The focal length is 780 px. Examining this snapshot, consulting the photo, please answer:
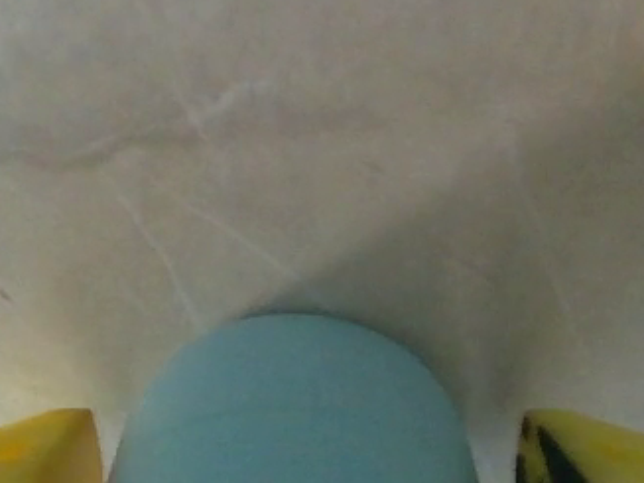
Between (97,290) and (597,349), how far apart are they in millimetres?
57

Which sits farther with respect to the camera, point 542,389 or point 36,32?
point 542,389

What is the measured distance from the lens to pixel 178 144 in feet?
0.24

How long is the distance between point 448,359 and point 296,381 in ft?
0.08

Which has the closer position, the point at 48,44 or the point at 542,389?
the point at 48,44

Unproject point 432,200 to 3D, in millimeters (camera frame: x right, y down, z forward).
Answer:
(11, -4, 77)

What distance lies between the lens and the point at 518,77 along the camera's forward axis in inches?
2.69

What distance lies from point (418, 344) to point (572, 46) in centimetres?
3.9

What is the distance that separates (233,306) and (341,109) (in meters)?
0.03

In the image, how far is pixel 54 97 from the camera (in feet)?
0.23

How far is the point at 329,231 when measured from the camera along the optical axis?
8.0 cm

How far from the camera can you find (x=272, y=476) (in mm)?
68

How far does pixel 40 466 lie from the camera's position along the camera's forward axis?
7.9 cm

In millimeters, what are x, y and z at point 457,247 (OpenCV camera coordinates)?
(14, 0, 81)

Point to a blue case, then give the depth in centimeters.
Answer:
(296,442), 7.0 centimeters

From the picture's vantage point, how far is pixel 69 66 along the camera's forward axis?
67 millimetres

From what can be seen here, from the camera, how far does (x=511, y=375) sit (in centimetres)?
9.5
